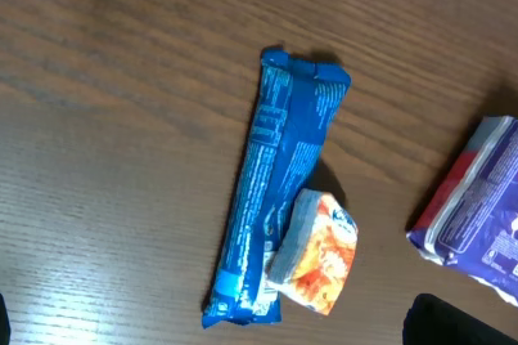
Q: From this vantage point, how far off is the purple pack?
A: ~30.2 centimeters
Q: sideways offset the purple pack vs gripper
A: 22.2 centimeters right
